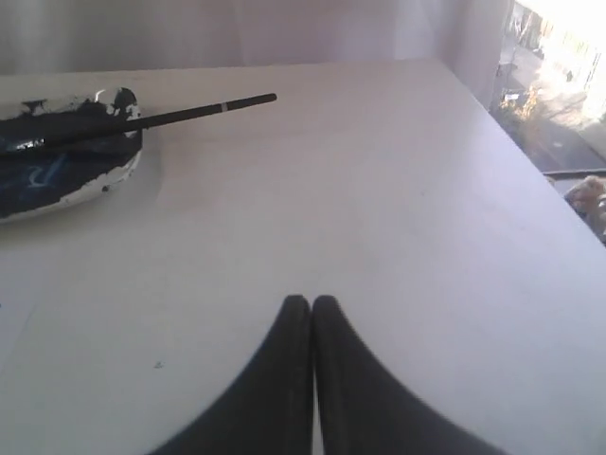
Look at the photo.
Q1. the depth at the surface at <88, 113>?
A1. 55.5 centimetres

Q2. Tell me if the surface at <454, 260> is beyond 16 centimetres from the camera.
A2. yes

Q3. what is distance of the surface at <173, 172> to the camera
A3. 46.6 centimetres

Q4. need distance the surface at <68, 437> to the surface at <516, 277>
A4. 31.1 centimetres

